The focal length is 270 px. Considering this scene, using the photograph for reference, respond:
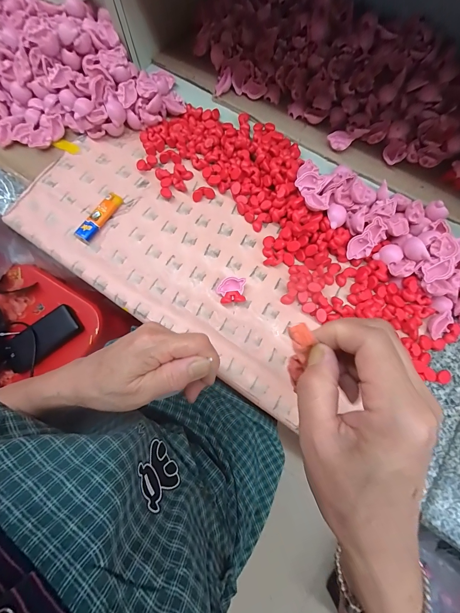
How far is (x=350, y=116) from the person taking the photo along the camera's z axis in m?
0.404

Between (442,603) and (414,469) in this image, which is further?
(442,603)

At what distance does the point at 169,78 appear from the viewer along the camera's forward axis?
43.1 cm

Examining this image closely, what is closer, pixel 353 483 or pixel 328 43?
pixel 353 483

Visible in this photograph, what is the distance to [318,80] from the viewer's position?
16.56 inches

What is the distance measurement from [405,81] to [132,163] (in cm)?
43.0

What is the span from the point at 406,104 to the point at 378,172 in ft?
0.375

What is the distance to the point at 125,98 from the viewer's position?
39.6cm

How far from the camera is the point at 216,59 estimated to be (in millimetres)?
432

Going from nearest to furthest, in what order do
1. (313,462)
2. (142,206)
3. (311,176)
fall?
(313,462)
(311,176)
(142,206)

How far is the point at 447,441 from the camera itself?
309 millimetres

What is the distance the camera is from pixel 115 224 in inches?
14.92

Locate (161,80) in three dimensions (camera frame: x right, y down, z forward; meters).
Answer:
(-0.106, -0.351, 0.416)

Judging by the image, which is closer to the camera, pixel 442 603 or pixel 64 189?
pixel 64 189

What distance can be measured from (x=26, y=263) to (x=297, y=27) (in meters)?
0.746

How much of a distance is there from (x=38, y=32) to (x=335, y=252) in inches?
20.70

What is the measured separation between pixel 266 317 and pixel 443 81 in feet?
1.492

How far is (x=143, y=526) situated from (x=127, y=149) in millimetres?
474

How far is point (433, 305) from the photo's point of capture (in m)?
0.336

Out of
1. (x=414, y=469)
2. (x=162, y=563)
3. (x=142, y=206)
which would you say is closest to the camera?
(x=414, y=469)

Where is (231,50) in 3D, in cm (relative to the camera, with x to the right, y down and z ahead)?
(0.3, -40.4, 42.3)

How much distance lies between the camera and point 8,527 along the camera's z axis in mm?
157

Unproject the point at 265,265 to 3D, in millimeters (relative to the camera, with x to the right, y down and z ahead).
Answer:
(48, -55, 358)
